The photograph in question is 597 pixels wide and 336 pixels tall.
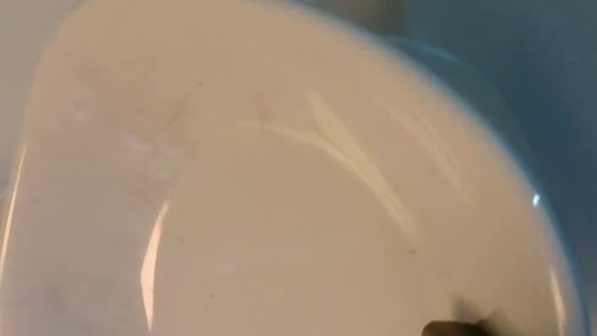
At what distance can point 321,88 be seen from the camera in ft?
0.388

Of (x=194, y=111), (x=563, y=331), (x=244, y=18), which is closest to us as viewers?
(x=563, y=331)

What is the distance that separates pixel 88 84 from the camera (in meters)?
0.151

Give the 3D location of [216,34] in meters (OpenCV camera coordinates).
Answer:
(-0.014, -0.022, 0.126)

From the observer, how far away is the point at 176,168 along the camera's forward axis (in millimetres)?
155

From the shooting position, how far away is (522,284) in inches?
3.94

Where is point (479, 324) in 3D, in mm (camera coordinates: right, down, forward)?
(26, 23, 115)

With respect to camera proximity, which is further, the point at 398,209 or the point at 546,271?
the point at 398,209

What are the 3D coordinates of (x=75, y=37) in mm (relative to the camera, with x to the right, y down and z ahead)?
(-44, -26, 146)

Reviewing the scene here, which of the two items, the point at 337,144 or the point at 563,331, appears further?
the point at 337,144

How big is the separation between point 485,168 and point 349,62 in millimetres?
24

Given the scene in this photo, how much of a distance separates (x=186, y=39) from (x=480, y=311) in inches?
2.57

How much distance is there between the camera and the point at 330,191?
134 millimetres

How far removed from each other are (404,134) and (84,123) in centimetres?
7.7

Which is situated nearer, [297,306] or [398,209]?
[398,209]

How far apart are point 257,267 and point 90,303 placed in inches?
1.74

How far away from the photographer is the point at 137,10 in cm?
13.4

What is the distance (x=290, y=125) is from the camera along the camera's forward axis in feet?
0.434

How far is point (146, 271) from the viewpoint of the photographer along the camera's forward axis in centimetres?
16.7

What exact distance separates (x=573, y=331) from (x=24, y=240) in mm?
119

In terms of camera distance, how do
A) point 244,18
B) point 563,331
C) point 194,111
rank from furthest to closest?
point 194,111 → point 244,18 → point 563,331

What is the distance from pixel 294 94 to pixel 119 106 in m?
0.044

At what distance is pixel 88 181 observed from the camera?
0.533 feet
